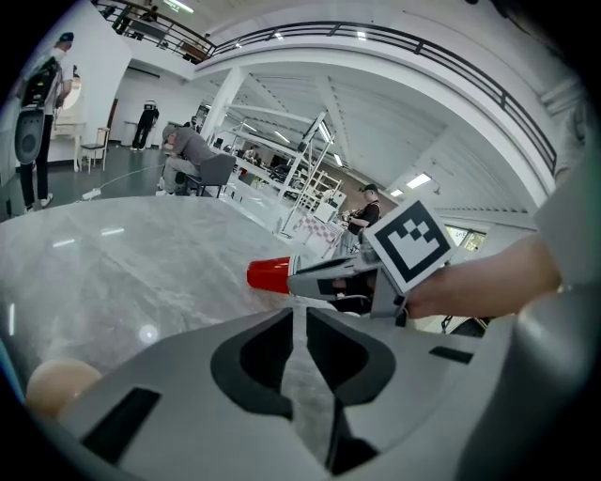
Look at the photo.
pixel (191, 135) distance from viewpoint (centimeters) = 113
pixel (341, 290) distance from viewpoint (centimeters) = 15
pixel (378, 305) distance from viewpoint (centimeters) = 12
